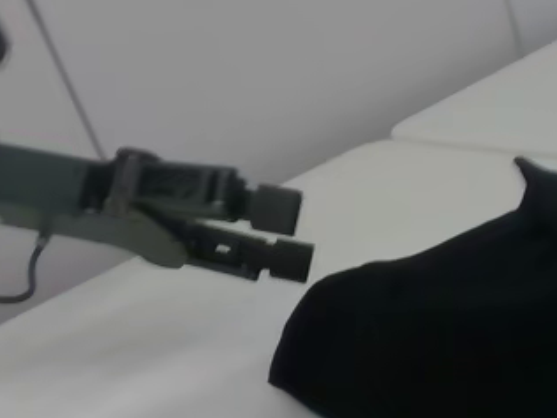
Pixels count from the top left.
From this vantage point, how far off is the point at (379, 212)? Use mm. 701 mm.
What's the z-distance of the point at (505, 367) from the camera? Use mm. 446 mm.
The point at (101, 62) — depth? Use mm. 842 mm.
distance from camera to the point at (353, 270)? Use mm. 577 mm.
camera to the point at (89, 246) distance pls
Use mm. 856 mm.
